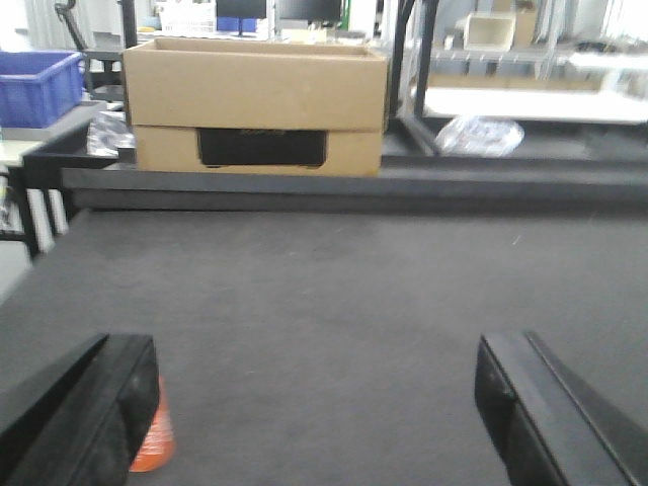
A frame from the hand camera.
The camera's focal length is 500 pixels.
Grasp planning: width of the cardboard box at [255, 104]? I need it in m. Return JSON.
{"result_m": 0.457}
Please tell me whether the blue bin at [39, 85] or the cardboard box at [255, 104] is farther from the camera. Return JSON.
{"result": "blue bin"}
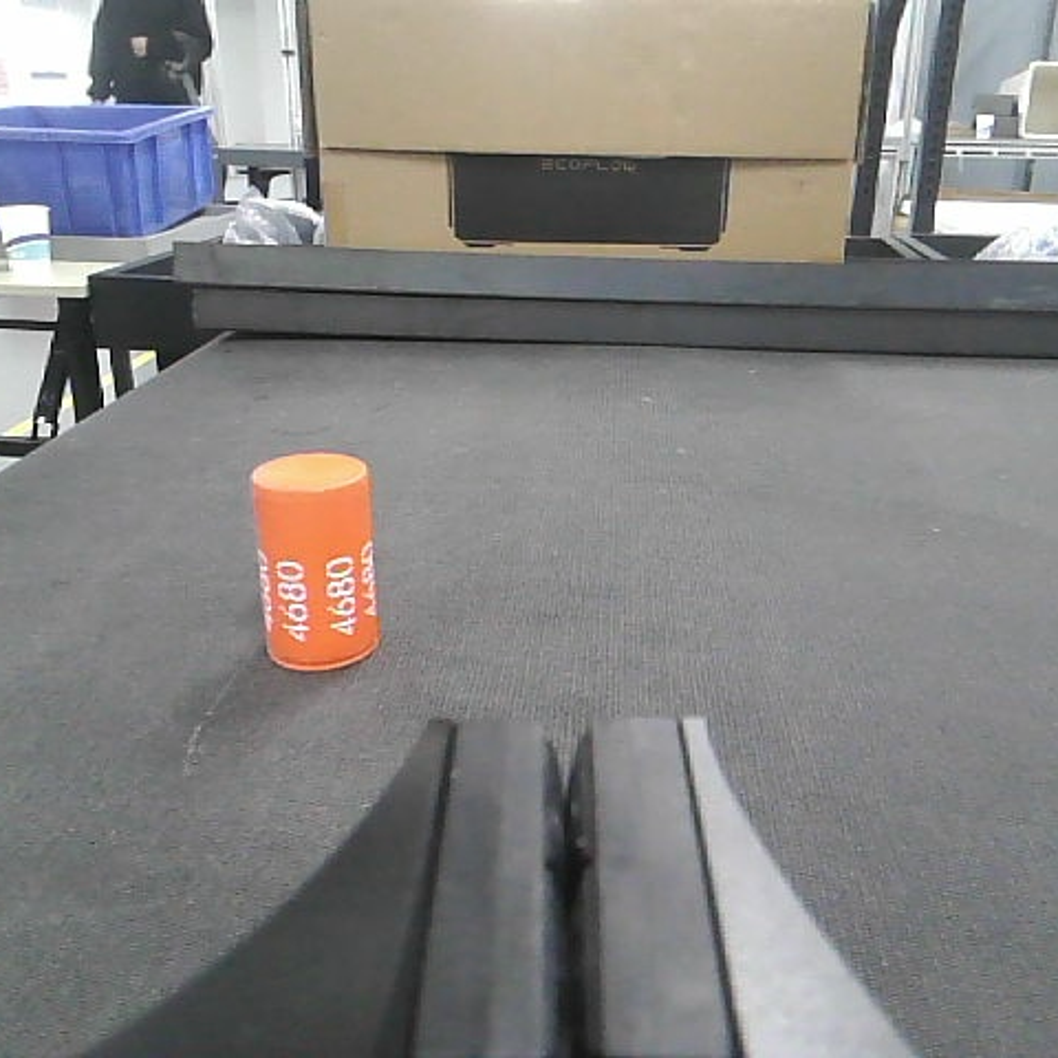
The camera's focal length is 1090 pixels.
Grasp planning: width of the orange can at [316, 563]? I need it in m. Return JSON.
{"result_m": 0.044}
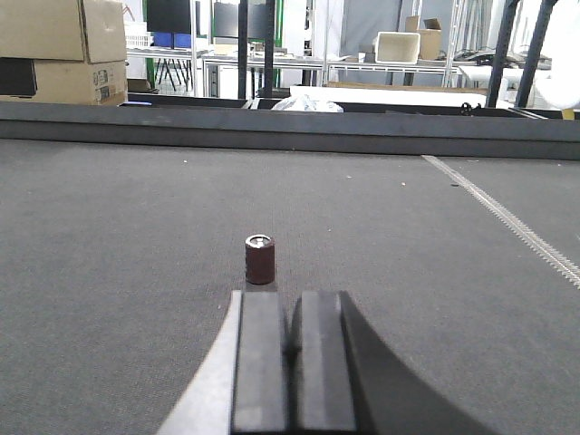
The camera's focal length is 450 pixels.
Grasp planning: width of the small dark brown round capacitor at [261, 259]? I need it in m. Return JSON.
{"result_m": 0.028}
